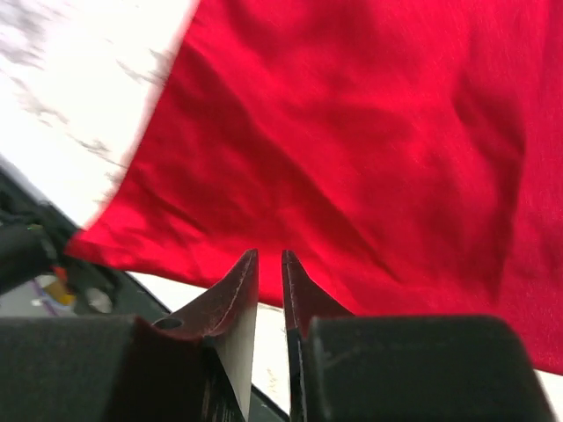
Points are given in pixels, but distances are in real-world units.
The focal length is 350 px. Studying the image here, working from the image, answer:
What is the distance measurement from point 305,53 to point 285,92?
0.021 meters

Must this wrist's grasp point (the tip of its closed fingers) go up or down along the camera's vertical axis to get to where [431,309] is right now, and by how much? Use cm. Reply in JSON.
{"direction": "down", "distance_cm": 3.2}

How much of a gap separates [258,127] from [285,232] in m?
0.063

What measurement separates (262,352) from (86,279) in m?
0.199

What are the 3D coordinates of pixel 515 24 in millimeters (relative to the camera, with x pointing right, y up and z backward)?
(84, 68, -123)

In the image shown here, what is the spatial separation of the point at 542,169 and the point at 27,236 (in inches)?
15.55

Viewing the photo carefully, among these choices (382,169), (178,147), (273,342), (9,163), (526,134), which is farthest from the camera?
(9,163)

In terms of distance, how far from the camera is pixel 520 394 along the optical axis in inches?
1.15

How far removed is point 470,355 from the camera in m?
0.031

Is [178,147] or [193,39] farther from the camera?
[178,147]

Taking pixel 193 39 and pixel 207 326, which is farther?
pixel 193 39

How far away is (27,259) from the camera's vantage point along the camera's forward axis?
1.049ft

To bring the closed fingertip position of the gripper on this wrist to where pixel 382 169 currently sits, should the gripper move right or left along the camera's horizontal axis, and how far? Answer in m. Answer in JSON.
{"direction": "right", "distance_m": 0.054}

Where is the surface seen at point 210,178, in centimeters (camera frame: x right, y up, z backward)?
(-4.6, 2.2, -21.8)

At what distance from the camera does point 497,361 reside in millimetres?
31

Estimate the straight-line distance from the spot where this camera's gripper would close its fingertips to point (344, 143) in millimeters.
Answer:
68

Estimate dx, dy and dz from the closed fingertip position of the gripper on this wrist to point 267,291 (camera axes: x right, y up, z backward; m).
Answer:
(-0.005, -0.033, -0.083)

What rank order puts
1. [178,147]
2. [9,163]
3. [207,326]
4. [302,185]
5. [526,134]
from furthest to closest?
[9,163]
[178,147]
[302,185]
[526,134]
[207,326]

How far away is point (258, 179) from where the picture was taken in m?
0.201

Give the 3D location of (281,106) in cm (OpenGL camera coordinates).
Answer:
(-0.1, 5.5, -17.8)

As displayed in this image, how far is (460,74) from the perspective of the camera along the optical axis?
13.7cm

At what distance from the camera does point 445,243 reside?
16.6 centimetres

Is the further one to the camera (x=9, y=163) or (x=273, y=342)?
(x=9, y=163)

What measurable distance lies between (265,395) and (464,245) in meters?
0.214

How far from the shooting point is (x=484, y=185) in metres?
0.148

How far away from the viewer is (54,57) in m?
0.244

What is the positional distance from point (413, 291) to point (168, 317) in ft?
0.467
